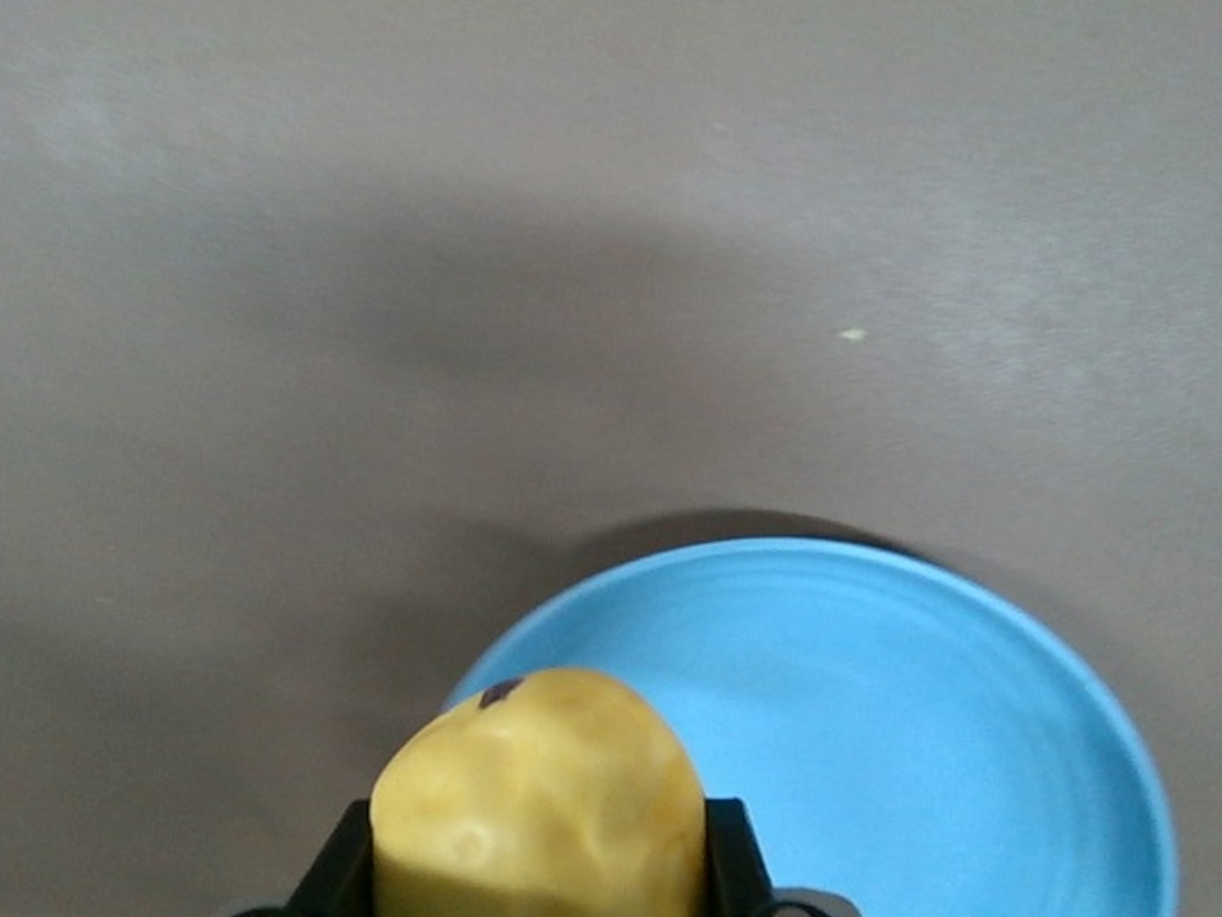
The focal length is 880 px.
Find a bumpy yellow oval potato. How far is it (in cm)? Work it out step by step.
Position in the image: (541, 816)
Opposite edges: (376, 863), (702, 863)
Size in pixels = 702 - 376 = 326 px
Real size ≈ 5.2 cm
Distance = focal length × real size / size in pixels = 880 × 5.2 / 326 = 14.0 cm
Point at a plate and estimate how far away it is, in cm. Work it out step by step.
Position in the image: (928, 759)
Opposite edges: (595, 577), (1176, 902)
Size in pixels = √((1176 - 595)² + (902 - 577)²) = 666 px
Real size ≈ 16.1 cm
Distance = focal length × real size / size in pixels = 880 × 16.1 / 666 = 21.3 cm
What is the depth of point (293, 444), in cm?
24.1
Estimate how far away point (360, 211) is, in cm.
22.3
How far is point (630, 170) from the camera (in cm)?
21.1
